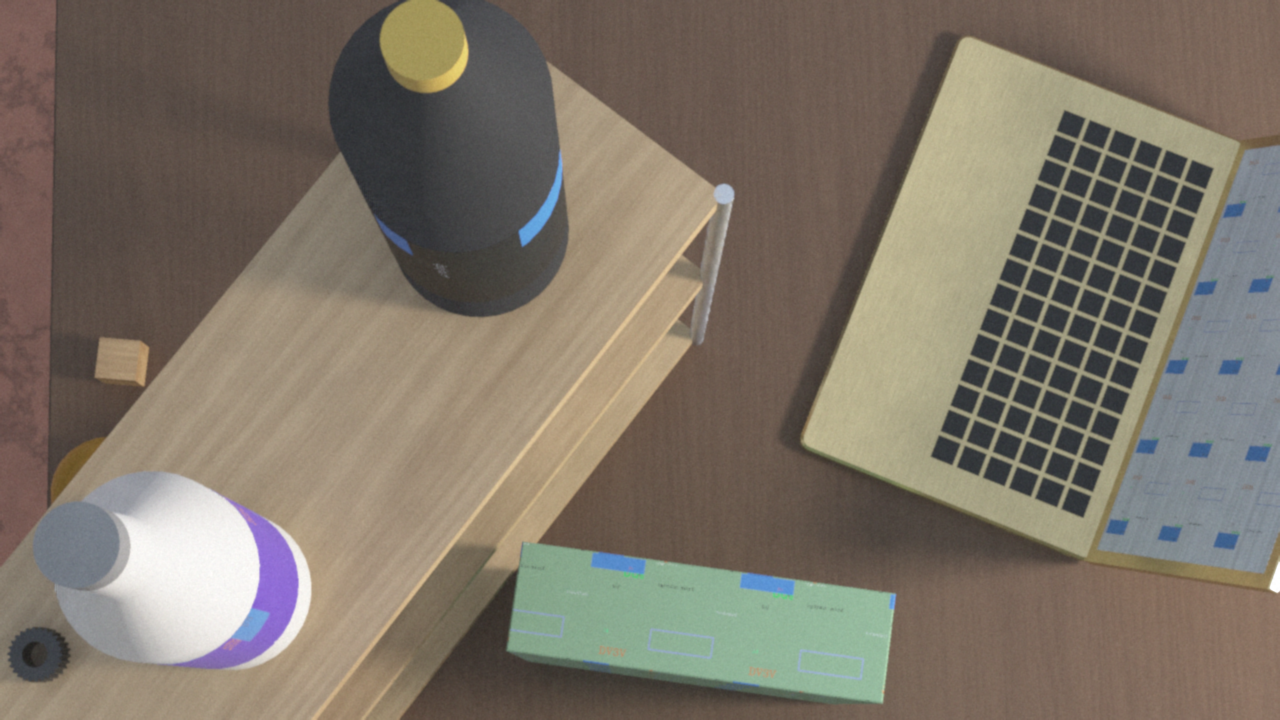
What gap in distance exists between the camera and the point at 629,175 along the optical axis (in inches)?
42.48

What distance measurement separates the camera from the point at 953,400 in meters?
1.48

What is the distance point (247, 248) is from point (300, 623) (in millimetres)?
526

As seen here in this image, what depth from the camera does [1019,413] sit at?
1479 millimetres

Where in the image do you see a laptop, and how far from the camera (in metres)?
(1073,327), 1.489 metres

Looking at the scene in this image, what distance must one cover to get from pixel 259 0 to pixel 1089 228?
60.5 cm

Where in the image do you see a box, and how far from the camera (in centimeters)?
(700, 625), 118.6 centimeters

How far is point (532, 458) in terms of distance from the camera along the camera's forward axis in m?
1.26

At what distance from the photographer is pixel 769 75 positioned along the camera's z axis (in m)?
1.53

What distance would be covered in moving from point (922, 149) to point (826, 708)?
1.284 ft

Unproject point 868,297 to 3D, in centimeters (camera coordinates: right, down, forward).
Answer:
(15.7, -4.3, 149.2)

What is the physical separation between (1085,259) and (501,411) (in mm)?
585

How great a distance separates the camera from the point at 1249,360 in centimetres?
139.6

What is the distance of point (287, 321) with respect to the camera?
1.07 m

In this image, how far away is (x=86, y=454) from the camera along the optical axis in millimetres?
1422

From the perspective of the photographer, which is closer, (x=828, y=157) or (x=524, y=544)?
(x=524, y=544)

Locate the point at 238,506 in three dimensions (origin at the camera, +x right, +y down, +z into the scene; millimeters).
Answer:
(-172, 63, 926)

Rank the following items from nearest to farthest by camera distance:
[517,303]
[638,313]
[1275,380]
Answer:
[517,303] < [638,313] < [1275,380]

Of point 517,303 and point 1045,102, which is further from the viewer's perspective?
point 1045,102
